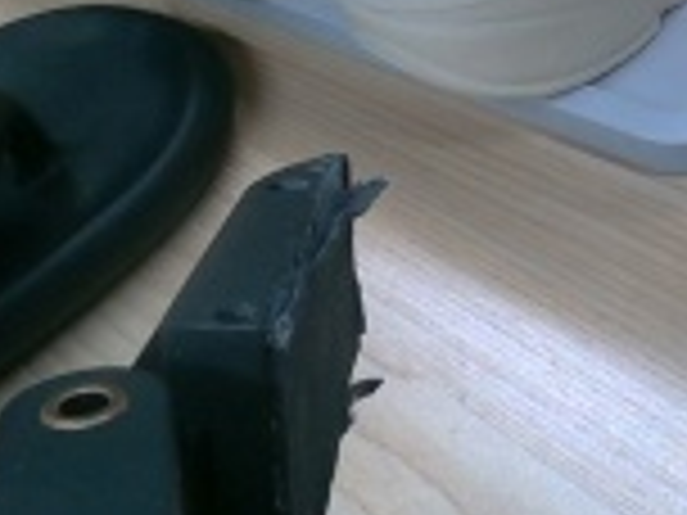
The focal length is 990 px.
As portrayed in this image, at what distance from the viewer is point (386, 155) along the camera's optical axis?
25.8cm

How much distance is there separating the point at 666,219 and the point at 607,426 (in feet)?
0.166

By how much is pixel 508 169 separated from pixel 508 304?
0.038m

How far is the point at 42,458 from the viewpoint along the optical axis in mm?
69

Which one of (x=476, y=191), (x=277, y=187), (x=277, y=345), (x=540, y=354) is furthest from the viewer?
(x=476, y=191)

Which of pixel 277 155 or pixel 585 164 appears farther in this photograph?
pixel 277 155

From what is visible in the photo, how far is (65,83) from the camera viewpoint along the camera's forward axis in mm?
292

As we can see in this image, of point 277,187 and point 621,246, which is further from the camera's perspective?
point 621,246

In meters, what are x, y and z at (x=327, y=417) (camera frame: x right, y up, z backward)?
(-0.001, -0.014, -0.088)

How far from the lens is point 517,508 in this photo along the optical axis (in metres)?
0.198

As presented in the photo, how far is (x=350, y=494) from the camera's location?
0.214 meters

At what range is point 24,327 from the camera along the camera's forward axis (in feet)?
0.832

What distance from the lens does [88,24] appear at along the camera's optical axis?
30.4 cm

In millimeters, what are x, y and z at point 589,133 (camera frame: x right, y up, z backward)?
(59, 30, -228)

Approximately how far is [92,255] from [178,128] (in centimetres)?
4.0

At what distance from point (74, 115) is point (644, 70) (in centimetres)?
15.5

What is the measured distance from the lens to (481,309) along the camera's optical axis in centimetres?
22.4

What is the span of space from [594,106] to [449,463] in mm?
88

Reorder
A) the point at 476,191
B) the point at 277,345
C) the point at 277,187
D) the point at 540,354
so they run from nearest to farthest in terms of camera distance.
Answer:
the point at 277,345, the point at 277,187, the point at 540,354, the point at 476,191

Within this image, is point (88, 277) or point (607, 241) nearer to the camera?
point (607, 241)

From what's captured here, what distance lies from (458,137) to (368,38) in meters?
0.037

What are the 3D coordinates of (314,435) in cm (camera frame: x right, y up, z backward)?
(-0.2, -1.4, -8.3)

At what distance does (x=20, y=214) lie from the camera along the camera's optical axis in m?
0.262
